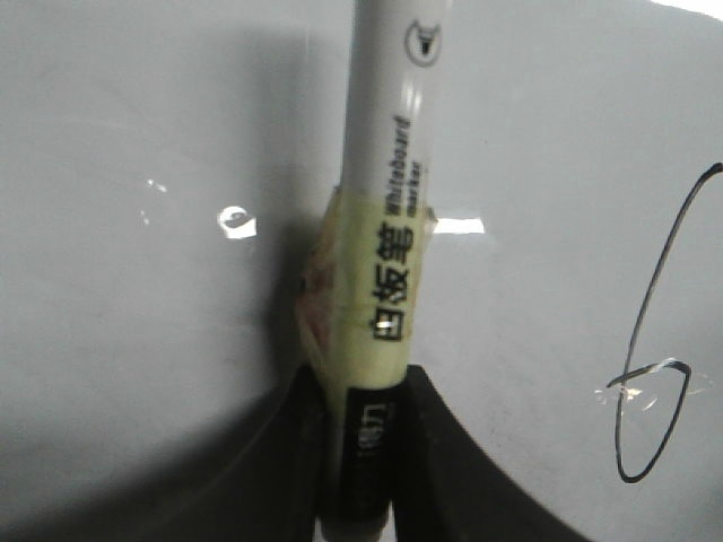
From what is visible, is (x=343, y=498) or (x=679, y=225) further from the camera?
(x=679, y=225)

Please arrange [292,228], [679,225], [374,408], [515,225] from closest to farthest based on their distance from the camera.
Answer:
1. [374,408]
2. [292,228]
3. [515,225]
4. [679,225]

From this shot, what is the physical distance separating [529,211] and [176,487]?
99mm

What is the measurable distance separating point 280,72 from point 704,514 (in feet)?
0.638

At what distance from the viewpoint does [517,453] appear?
14.8 cm

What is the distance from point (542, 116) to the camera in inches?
5.19

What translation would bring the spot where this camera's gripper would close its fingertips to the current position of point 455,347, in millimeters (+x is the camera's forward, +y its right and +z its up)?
(17, 23, 9)

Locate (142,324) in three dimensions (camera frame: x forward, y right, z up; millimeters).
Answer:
(104, -41, -14)

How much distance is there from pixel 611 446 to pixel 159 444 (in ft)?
0.408

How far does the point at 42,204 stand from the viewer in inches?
3.69

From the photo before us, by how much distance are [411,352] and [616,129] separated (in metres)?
0.077

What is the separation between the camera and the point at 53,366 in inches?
3.90

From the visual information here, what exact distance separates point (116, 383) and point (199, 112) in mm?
52

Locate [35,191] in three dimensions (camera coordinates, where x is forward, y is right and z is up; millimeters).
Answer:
(93, -54, 9)

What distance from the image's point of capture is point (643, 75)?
14.2 centimetres

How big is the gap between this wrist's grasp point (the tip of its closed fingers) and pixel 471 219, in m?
0.049

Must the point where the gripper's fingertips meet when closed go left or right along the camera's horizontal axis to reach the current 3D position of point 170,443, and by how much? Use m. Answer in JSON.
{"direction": "left", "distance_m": 0.037}

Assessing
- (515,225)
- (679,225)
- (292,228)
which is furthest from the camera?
(679,225)

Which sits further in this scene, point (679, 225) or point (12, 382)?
point (679, 225)

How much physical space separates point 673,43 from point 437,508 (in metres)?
0.134

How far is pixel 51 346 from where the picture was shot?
3.87 inches

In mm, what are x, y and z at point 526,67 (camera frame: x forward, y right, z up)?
(128, 38, 41)

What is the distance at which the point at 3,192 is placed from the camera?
0.299 feet

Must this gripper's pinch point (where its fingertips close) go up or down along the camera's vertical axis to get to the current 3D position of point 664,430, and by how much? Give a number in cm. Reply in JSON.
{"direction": "down", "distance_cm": 2.2}

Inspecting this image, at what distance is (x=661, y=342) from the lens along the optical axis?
0.162m

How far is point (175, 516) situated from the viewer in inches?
2.56
